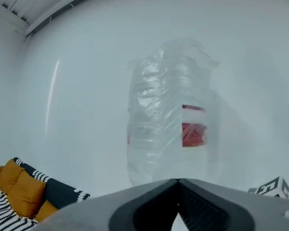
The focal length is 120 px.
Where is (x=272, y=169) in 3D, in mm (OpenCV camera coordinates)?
(688, 311, 383)

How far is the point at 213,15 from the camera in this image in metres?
0.62

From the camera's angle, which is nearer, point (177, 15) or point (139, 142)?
point (139, 142)

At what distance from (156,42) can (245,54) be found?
596 mm

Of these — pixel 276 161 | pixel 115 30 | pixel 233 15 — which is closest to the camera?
pixel 276 161

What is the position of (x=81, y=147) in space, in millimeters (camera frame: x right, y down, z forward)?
(-460, 228, 839)

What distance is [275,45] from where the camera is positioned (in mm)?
437

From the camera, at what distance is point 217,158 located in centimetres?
51.6

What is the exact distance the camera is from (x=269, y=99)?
441mm

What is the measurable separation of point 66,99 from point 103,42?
1.837ft

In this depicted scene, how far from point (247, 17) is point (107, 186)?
62.74 inches

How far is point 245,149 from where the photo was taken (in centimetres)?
46.7

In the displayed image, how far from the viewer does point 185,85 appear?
0.866 feet

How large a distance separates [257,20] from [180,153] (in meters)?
1.15

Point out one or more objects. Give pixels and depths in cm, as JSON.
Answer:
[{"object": "bottle", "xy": [166, 110], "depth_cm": 26.4}]

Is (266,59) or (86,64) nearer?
(266,59)

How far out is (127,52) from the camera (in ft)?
2.65

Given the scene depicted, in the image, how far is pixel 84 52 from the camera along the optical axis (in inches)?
38.48
